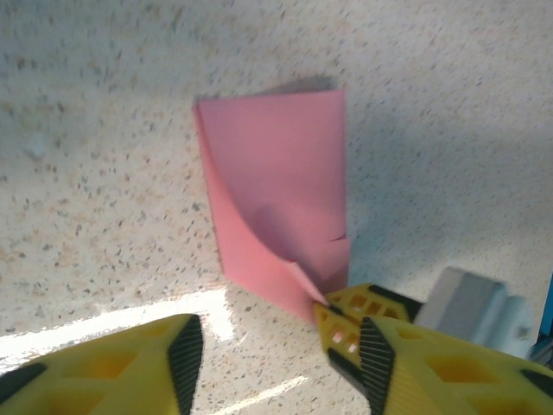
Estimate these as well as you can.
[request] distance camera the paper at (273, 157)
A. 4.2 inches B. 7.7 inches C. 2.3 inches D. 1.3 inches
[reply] B
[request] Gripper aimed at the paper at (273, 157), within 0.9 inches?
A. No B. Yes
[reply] B
